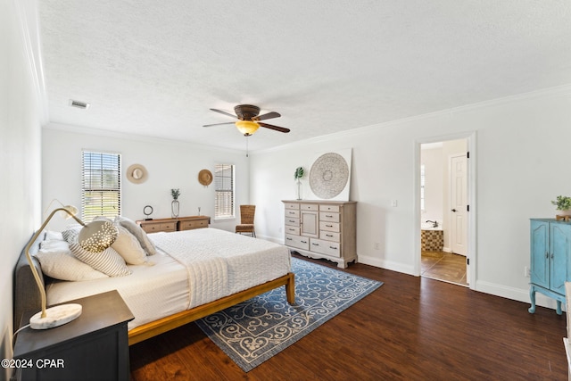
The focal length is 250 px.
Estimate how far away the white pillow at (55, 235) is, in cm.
269.6
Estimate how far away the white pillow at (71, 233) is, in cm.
248.6
